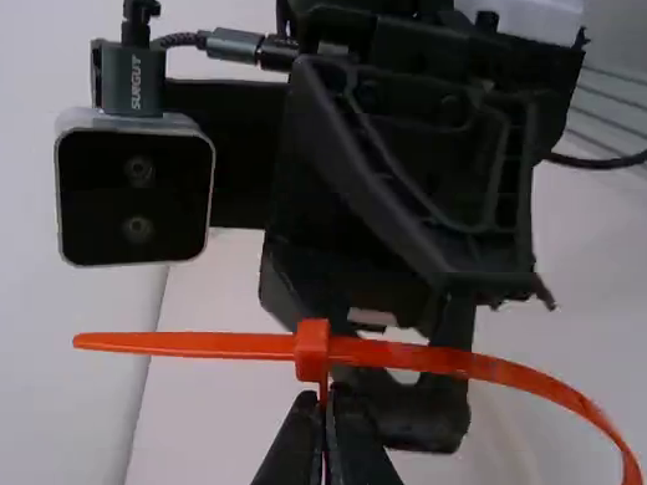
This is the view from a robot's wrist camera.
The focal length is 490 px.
From the camera, how far is the surface at (357,90)? Report lengths in mm.
approximately 121mm

Measure how far the surface at (304,264) and the surface at (189,93) are from each other. Report lengths in mm.
approximately 61mm

At what distance from the camera does the surface at (548,173) appear? Report lengths in mm.
approximately 622mm

Depth estimate for the surface at (304,264), please. Report lengths in mm.
approximately 141mm

How far from the camera would you say the surface at (625,185) is? Report lengths in mm.
approximately 540mm

Find the distance between the surface at (189,93) and the camera. Report lengths in mm.
approximately 144mm

